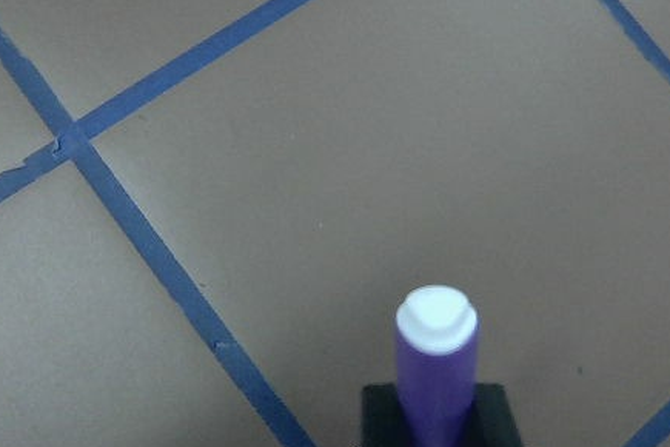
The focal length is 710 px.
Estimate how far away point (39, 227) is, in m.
0.28
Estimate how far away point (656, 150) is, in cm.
33.3
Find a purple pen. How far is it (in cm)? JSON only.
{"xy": [436, 316], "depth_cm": 13.2}
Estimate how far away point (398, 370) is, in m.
0.14
